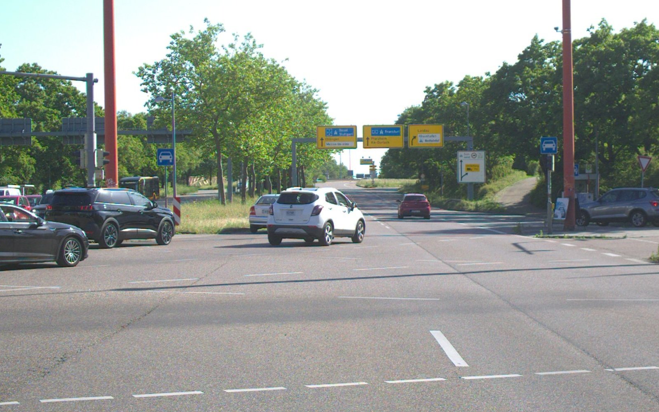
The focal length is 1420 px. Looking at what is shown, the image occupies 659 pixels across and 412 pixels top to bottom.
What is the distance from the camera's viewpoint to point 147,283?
23123mm

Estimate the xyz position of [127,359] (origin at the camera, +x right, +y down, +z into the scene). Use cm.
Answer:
(-184, 139, 1293)

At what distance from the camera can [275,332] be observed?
15.4 m

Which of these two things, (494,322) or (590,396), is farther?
(494,322)

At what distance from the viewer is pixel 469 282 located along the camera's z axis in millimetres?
23511

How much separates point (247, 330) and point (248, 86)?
64.5 metres

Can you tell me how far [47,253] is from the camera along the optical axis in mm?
27639

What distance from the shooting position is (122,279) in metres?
24.2

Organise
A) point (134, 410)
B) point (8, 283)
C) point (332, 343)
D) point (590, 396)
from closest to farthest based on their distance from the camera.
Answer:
point (134, 410), point (590, 396), point (332, 343), point (8, 283)

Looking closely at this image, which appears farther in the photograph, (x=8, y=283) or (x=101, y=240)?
(x=101, y=240)

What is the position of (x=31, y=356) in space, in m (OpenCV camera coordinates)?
(-2.78, 1.40, 13.19)

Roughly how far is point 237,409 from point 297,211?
1134 inches

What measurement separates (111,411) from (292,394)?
1.57 m

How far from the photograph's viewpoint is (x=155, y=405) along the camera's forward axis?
1040cm

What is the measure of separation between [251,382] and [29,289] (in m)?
10.9

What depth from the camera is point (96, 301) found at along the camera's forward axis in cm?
1947

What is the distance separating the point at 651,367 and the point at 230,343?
4.16 m

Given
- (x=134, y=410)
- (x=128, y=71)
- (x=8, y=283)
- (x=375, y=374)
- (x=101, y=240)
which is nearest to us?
(x=134, y=410)

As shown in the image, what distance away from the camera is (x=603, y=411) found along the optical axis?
400 inches

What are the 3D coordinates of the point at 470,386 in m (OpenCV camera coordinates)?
(1.14, 1.46, 11.50)

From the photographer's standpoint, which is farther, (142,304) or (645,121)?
(645,121)

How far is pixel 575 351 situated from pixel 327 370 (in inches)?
112

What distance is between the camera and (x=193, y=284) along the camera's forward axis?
76.0ft
